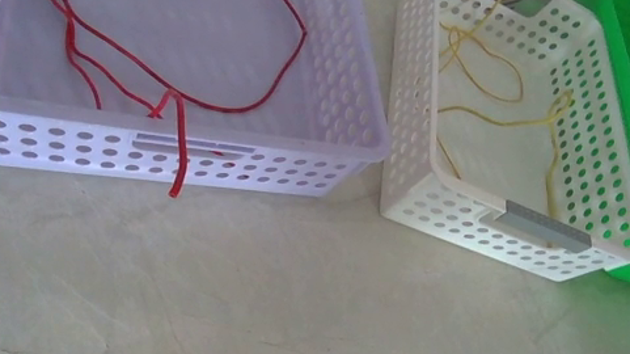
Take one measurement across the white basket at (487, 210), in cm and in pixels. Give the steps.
Actual size ≈ 21.5 cm
Edge pixels: (392, 95), (621, 116)
Size in the image = √((621 - 392)² + (116 - 95)²) = 230 px
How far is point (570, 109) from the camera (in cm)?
52.7
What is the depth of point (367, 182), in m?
0.428
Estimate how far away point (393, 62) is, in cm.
49.3
